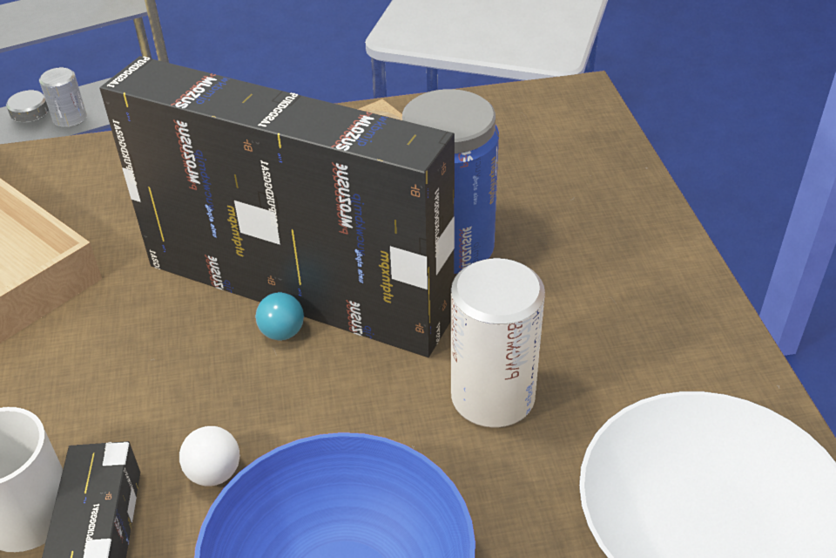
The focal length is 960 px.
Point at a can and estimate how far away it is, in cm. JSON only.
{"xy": [495, 341], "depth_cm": 67.1}
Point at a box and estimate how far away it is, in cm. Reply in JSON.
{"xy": [290, 199], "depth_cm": 74.2}
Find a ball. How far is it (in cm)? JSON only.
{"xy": [279, 316], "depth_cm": 78.7}
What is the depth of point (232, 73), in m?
2.725
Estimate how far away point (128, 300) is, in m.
0.854
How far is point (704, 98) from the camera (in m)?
2.580
